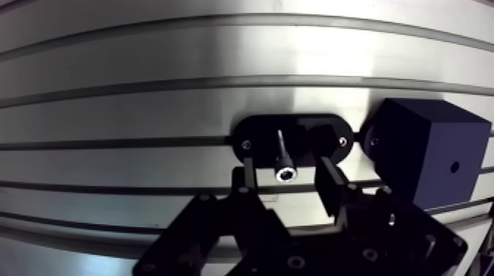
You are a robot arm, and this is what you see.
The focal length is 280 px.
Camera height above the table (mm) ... 223
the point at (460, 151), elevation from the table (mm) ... 69
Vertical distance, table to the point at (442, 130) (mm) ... 69
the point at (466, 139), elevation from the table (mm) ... 69
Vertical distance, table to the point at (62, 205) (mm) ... 0
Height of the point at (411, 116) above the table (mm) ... 45
